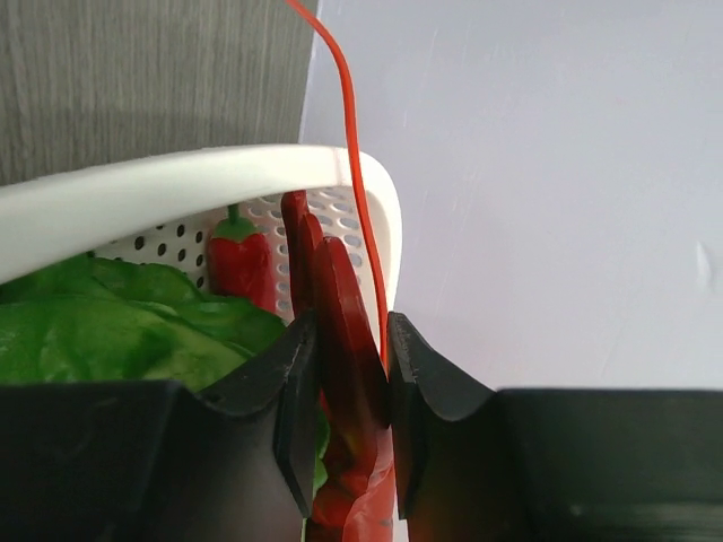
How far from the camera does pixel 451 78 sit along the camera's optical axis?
8.64 inches

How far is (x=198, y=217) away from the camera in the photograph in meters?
0.204

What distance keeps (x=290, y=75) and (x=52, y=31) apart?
0.122m

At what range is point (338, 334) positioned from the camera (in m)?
0.122

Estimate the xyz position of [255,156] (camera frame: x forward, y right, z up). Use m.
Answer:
(0.105, -0.026, 0.027)

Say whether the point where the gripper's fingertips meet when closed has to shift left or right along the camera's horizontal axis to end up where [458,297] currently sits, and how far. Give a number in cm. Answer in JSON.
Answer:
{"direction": "right", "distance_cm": 5.5}

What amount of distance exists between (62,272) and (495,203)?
0.603 ft

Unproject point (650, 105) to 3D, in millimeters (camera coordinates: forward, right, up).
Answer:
(185, 121, 70)

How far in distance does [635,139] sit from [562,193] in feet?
0.119

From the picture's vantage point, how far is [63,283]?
0.402 feet

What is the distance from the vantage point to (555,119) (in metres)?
0.202

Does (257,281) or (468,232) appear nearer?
(257,281)

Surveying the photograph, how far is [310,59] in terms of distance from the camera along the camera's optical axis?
0.249m

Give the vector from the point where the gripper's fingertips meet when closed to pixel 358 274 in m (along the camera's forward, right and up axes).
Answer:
(0.069, 0.001, 0.016)

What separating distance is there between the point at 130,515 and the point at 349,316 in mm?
89

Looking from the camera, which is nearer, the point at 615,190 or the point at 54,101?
the point at 54,101

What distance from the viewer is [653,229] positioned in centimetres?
19.3

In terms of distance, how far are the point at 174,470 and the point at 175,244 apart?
17.2 centimetres

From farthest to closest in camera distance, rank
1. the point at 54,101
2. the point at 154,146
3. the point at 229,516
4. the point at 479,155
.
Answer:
the point at 479,155 → the point at 154,146 → the point at 54,101 → the point at 229,516

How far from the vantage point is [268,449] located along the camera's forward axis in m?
0.064

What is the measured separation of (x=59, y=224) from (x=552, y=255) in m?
0.202

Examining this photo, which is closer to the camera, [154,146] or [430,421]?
[430,421]

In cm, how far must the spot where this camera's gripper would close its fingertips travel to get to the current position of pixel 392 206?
5.7

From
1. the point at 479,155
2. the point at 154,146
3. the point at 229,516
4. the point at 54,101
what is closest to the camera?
the point at 229,516

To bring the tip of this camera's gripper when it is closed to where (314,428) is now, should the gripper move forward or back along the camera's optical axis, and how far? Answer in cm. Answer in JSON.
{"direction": "back", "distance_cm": 3.2}

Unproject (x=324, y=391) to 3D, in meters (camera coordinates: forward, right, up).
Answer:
(0.134, -0.012, -0.036)

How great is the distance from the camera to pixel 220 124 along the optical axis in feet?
0.671
